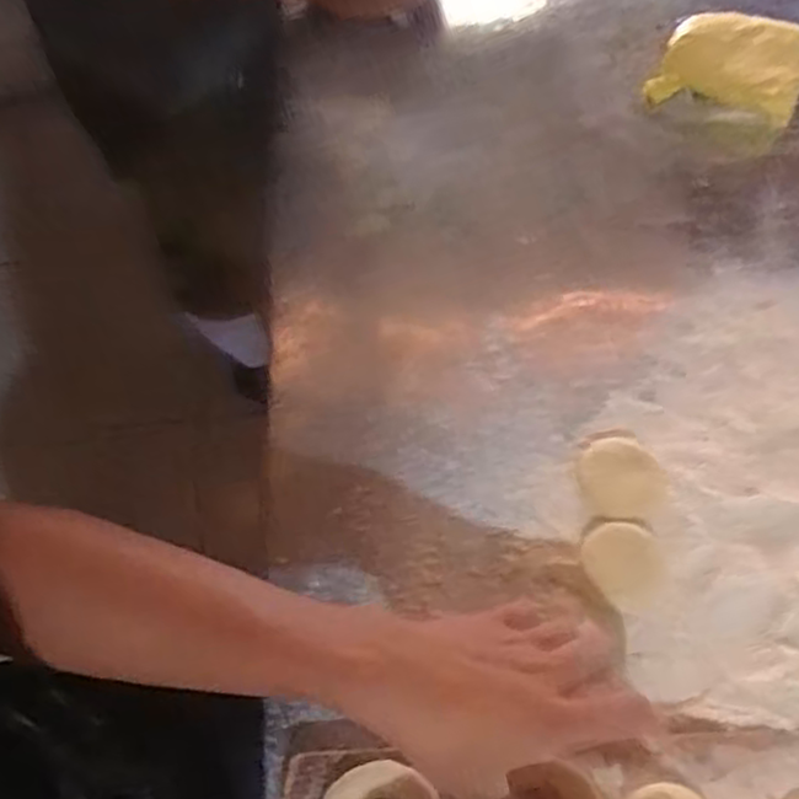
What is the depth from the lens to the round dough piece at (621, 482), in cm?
54.5
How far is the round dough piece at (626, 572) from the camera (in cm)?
52.3
